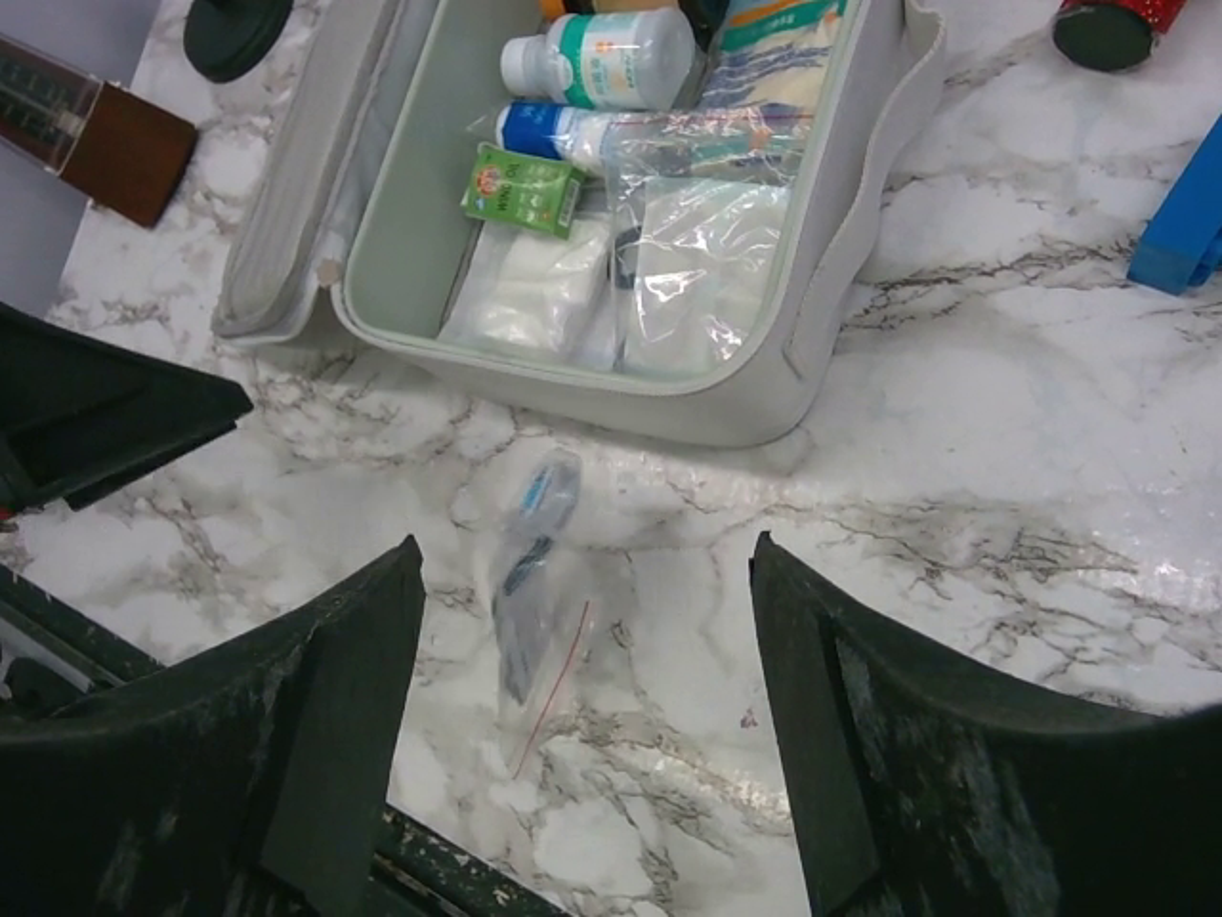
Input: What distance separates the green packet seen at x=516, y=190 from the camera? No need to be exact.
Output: I'd say 37 centimeters.
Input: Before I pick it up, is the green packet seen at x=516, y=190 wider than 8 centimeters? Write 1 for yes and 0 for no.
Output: 0
